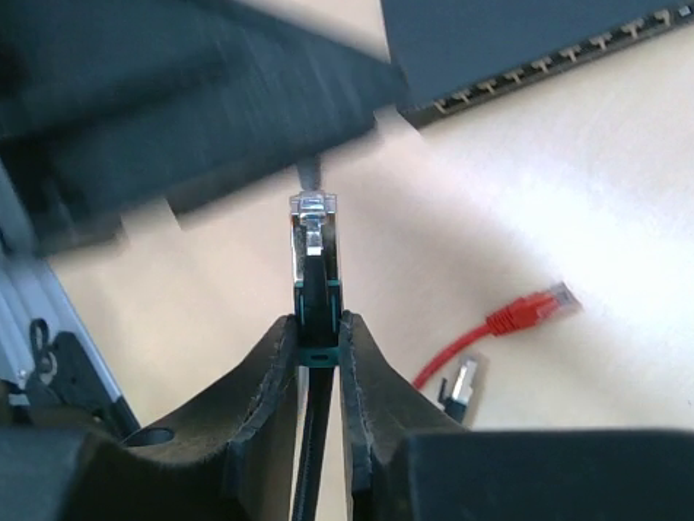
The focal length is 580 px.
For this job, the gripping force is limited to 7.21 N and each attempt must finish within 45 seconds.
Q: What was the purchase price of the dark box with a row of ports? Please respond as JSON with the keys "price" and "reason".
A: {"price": null, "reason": "The price cannot be determined from the photo."}
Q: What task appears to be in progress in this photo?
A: A robot or hand-held gripper appears to be handling a network cable by its plug, possibly in order to connect it.
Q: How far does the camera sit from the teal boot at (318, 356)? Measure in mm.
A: Around 140 mm.
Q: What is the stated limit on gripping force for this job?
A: The limit is 7.21 N.
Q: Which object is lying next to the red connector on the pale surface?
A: A dark cable connector with a clear, silvery tip is lying next to the red connector.
